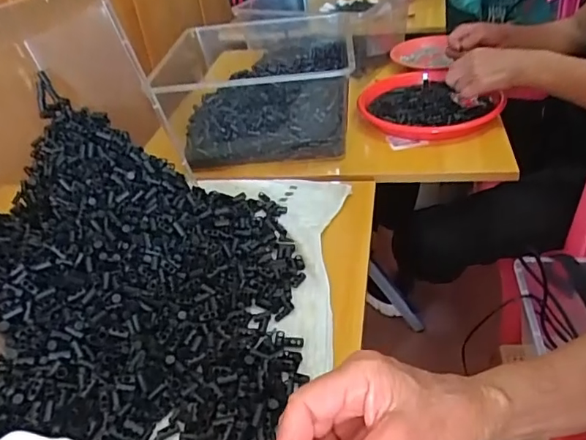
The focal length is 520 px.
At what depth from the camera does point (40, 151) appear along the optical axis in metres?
0.655

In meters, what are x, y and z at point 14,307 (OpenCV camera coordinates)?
(-0.253, 0.080, 0.495)

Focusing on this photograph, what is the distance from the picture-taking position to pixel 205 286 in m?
0.559

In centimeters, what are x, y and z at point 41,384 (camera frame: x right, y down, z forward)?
(-21.6, 14.2, 46.6)

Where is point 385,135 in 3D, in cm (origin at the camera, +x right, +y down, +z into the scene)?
(14.7, -13.5, 82.6)

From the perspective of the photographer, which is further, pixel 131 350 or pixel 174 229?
pixel 174 229

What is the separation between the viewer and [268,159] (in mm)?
792

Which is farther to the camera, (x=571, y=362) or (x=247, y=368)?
(x=247, y=368)

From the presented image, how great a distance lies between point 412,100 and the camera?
2.947ft

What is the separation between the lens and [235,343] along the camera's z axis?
502 mm

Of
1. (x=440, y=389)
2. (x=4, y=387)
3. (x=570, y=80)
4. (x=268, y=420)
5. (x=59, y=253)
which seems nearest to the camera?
(x=440, y=389)

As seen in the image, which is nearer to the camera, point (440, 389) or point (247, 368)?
point (440, 389)

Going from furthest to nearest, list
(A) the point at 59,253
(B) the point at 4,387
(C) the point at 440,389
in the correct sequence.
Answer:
(A) the point at 59,253, (B) the point at 4,387, (C) the point at 440,389

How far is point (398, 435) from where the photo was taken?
27.7 centimetres

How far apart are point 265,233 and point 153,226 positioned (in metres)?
0.131

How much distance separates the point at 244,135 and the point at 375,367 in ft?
1.787

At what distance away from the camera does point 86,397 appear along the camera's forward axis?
463mm

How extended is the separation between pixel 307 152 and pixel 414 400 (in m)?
0.535

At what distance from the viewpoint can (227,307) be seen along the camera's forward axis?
54.4cm

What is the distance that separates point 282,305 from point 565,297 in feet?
1.584

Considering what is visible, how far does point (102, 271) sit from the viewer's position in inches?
21.69

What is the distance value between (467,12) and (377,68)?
85.6 centimetres
